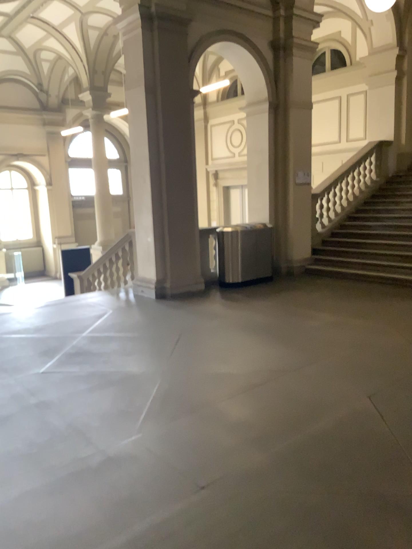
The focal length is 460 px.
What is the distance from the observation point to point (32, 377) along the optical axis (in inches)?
160

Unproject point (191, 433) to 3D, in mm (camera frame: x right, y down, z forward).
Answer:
(-93, 1087, 3037)

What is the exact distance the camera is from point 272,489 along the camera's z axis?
7.98 feet

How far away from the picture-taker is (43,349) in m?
4.78

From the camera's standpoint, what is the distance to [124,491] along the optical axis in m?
2.45

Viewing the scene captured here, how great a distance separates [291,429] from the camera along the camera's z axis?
3045 mm

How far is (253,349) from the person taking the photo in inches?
181

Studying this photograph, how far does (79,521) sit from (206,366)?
2.09 meters

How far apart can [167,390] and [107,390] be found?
49cm

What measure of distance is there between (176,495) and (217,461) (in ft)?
1.24

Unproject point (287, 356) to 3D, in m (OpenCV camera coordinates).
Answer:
(0.78, 0.83, 4.36)

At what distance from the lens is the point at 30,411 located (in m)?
3.43

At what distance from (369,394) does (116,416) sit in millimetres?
1897

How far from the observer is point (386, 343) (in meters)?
4.58

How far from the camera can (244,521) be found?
2199mm

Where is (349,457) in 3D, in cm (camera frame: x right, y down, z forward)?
(85, 110, 270)
